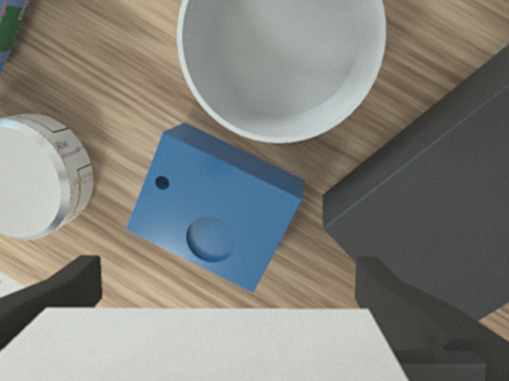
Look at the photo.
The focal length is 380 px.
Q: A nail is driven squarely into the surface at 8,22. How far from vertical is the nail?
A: Approx. 89 degrees.
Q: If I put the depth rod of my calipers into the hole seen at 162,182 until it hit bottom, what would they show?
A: Approx. 0.7 centimeters.
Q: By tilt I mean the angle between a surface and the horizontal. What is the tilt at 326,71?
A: Approx. 0 degrees.
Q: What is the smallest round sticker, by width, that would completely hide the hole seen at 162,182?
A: Approx. 0.9 centimeters.
